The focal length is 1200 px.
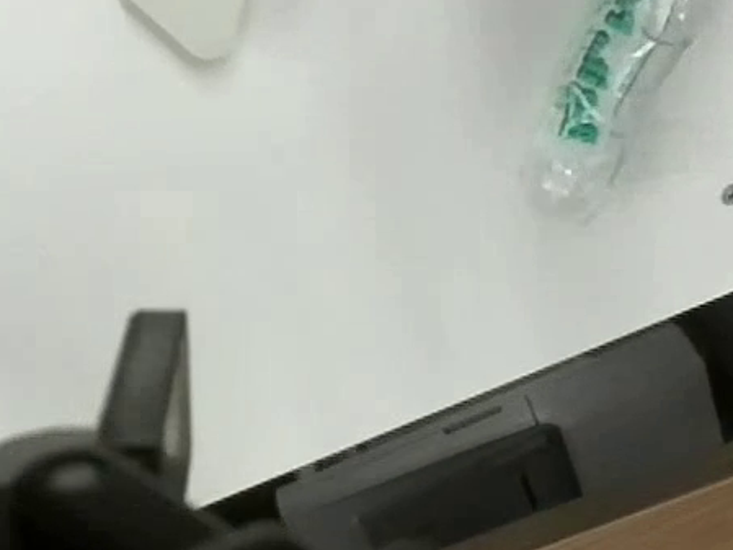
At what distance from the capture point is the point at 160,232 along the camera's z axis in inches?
14.46

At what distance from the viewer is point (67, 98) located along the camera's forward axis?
343 mm

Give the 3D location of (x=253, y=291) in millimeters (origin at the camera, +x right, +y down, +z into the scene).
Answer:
(-36, 5, 382)

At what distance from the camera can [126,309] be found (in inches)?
14.83

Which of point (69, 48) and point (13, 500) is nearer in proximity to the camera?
point (13, 500)

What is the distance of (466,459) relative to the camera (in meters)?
1.242

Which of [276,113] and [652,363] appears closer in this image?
[276,113]

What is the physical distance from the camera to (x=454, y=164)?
14.76 inches

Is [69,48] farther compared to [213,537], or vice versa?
[69,48]

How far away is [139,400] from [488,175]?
0.263m

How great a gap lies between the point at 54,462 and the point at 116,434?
1.1 cm

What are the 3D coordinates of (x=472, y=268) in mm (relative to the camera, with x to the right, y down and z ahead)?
(34, -2, 393)

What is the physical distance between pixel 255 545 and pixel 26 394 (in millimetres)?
306

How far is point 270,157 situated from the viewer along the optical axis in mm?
363

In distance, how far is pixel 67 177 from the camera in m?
0.354

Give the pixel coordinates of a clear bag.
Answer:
(624,54)

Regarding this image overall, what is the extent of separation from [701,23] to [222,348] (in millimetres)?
180

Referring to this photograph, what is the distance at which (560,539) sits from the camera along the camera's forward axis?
472 millimetres
